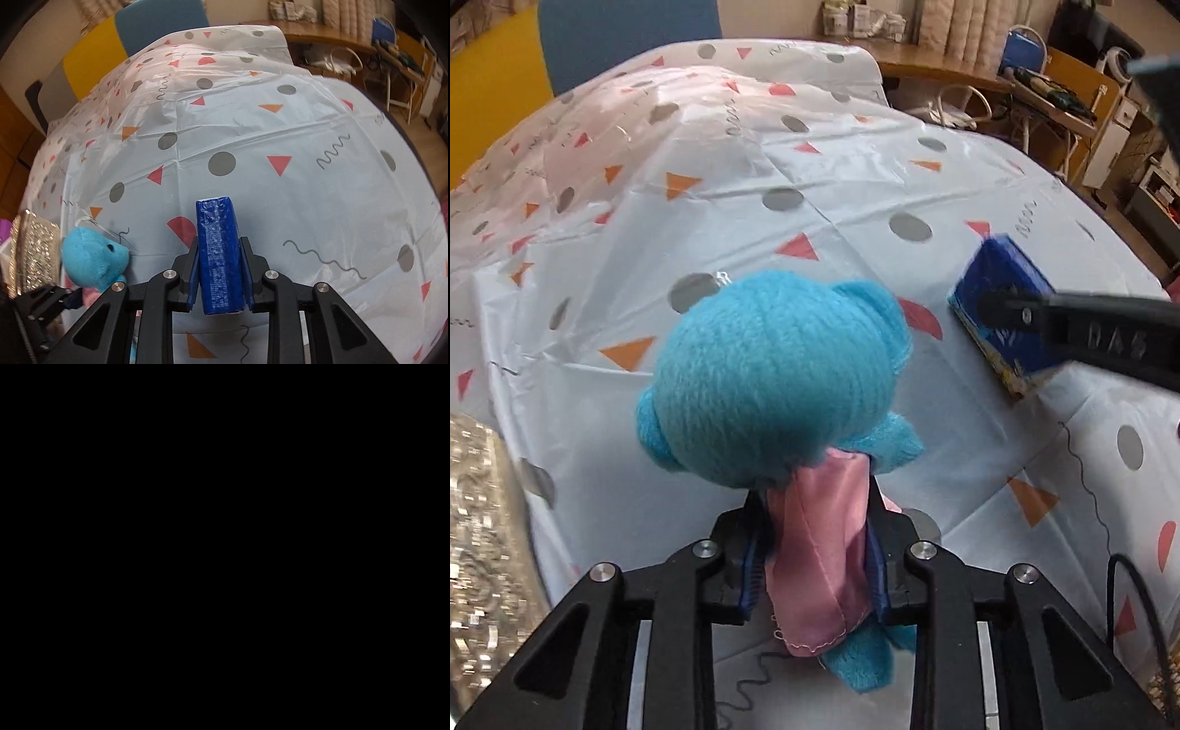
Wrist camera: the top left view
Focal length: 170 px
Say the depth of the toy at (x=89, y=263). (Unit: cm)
Estimated at 10.9 cm.
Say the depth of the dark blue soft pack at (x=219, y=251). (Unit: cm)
Estimated at 9.3 cm.
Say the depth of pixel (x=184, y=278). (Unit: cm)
Estimated at 7.4 cm.
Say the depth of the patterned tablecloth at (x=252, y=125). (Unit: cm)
Estimated at 20.2 cm.
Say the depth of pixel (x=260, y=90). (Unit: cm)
Estimated at 23.5 cm.
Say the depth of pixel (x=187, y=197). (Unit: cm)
Estimated at 18.0 cm.
